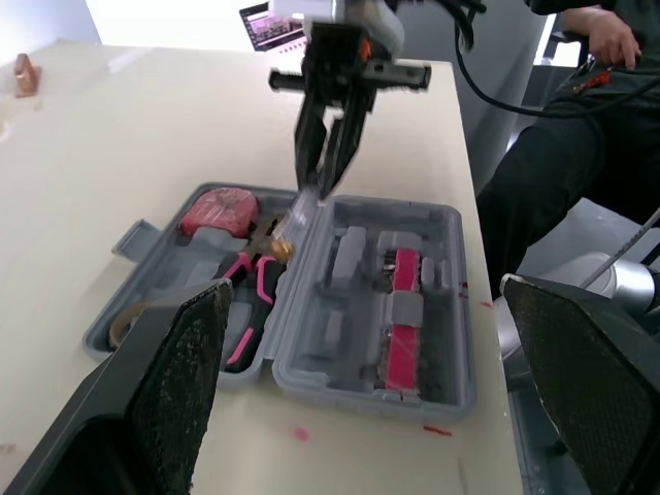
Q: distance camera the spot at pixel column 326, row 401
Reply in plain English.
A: 22.4 cm or so.
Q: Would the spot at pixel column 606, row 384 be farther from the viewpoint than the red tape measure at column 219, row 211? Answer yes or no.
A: no
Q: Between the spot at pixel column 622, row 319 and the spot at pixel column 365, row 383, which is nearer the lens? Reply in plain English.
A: The spot at pixel column 622, row 319 is the nearer one.
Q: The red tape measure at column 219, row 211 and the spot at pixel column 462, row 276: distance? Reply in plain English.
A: Best guess: 20.4 cm.
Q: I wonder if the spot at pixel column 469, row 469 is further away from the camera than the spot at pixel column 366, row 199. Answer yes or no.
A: no
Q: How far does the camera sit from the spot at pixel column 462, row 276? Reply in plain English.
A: I'd estimate 29.7 cm.
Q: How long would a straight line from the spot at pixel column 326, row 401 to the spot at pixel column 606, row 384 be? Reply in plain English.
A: approx 17.6 cm
